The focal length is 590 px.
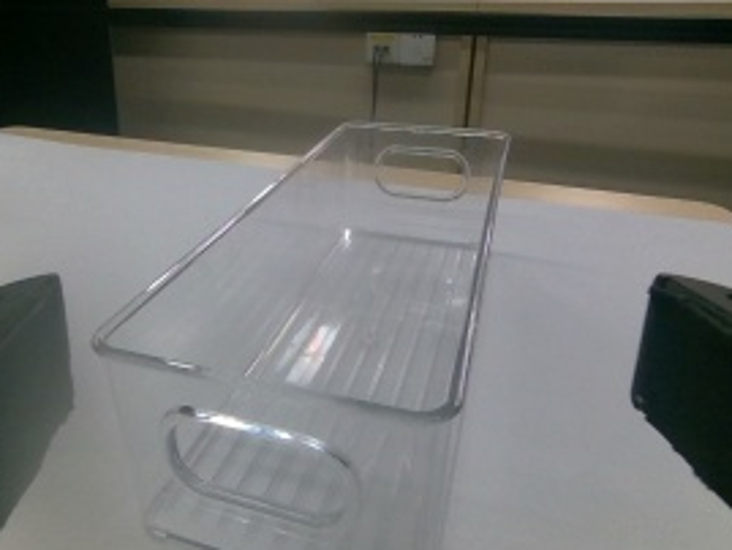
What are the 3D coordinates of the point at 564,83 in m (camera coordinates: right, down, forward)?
(0.460, -0.451, 1.432)

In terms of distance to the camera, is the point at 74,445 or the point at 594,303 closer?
the point at 74,445

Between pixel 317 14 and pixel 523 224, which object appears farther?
pixel 317 14

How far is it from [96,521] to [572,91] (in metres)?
1.462

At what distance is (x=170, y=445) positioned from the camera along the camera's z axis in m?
0.161

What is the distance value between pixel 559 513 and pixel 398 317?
0.127 metres

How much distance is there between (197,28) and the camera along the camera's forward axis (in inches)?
61.34

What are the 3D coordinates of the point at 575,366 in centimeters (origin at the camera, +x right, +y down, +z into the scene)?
(9.4, 4.1, 28.3)

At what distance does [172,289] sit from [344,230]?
207 millimetres

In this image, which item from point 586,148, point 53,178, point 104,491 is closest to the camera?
point 104,491

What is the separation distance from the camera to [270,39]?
152.8 centimetres

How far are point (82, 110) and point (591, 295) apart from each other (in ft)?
4.535

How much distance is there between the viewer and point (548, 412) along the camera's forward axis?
0.253 metres

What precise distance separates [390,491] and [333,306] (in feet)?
0.556

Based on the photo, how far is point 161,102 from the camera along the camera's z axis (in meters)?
1.692

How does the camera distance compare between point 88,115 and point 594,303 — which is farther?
point 88,115

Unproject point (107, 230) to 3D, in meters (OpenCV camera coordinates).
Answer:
(-0.179, -0.031, 0.390)

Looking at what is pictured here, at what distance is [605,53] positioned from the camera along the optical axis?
1.380 metres

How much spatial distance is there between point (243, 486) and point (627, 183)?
151.4 centimetres

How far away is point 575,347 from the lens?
0.295 metres

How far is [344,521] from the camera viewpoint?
0.164m

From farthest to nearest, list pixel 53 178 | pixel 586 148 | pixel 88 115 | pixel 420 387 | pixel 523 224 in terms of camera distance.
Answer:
1. pixel 586 148
2. pixel 88 115
3. pixel 53 178
4. pixel 523 224
5. pixel 420 387

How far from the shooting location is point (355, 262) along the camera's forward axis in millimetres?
361
